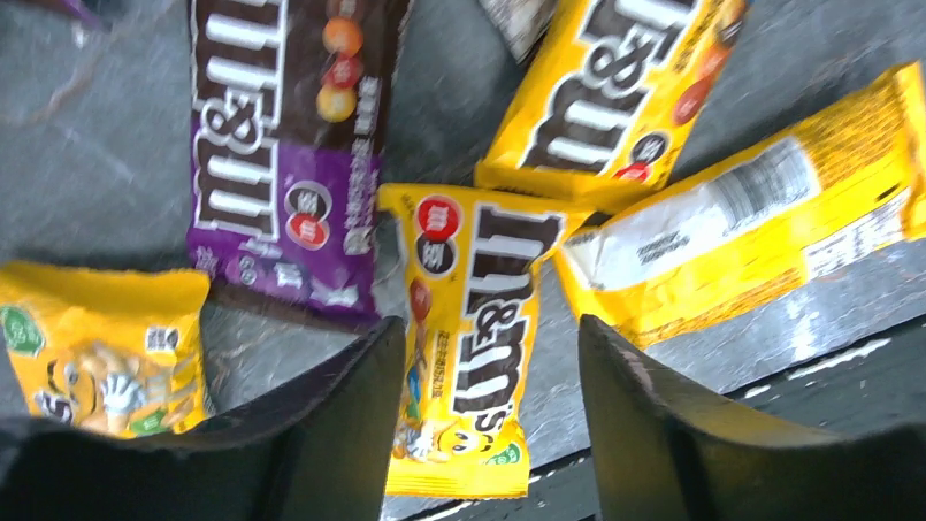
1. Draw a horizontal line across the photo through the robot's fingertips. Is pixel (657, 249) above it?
yes
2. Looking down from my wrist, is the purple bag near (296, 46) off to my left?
yes
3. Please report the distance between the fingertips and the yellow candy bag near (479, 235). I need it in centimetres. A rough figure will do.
3 centimetres
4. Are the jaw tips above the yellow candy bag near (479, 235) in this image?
no
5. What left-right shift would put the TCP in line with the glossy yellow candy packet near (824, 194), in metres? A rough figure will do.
0.11 metres right
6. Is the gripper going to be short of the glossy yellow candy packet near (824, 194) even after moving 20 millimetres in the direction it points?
yes
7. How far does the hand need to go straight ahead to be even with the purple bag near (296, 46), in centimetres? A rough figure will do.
4 centimetres
